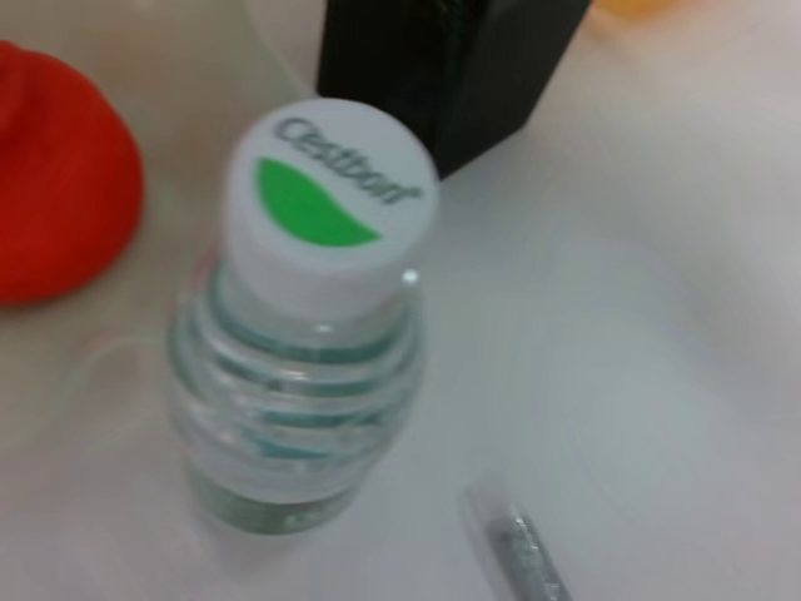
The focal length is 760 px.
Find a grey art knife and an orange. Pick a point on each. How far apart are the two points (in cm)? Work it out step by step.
Grey art knife: pixel (521, 551), depth: about 27.1 cm
Orange: pixel (56, 188), depth: about 25.0 cm
Difference across the image: about 19.9 cm
Depth difference = 27.1 - 25.0 = 2.1 cm
Total distance = sqrt(difference across the image^2 + depth difference^2) = sqrt(19.9^2 + 2.1^2) = 20.0 cm
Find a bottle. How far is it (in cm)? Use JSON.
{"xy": [308, 314], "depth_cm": 12.1}
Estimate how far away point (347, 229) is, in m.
0.11
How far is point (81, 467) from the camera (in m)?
0.26
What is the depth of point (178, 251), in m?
0.29
